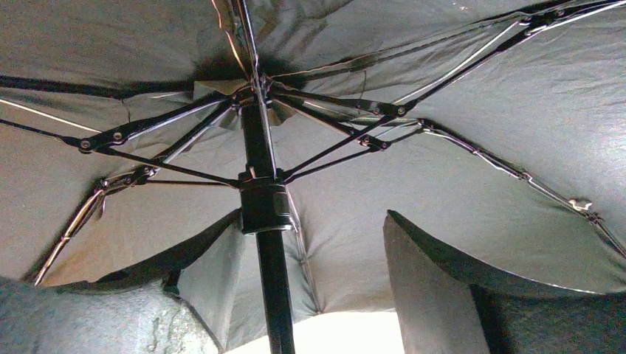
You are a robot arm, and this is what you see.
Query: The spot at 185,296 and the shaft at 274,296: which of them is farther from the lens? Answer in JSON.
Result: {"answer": "shaft at 274,296"}
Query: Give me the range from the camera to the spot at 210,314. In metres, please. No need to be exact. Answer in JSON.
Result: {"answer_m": 0.10}
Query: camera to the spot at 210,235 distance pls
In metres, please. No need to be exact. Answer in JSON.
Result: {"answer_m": 0.11}
